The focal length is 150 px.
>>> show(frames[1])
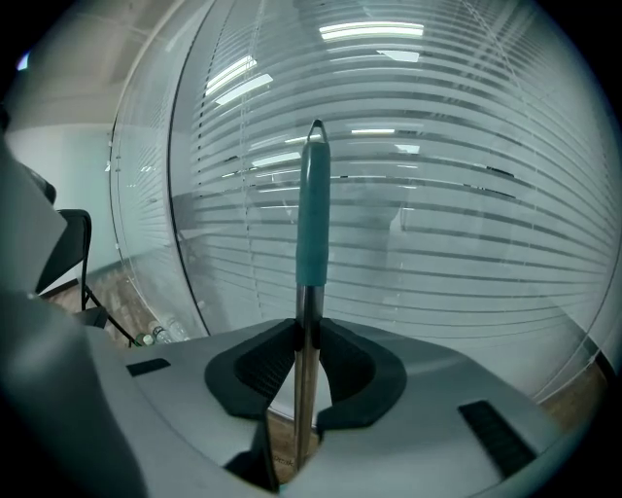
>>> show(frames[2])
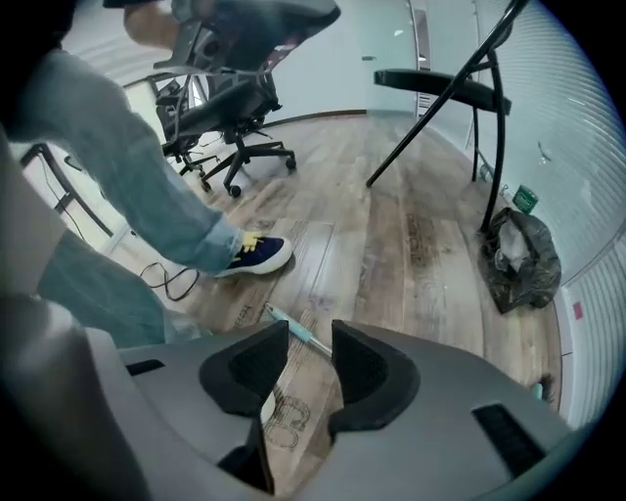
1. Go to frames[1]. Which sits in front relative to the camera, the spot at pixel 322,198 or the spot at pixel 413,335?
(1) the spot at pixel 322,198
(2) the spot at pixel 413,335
(1) the spot at pixel 322,198
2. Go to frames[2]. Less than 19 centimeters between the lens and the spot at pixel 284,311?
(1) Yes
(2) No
(2) No
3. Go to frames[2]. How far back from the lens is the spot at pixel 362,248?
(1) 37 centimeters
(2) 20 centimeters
(1) 37 centimeters
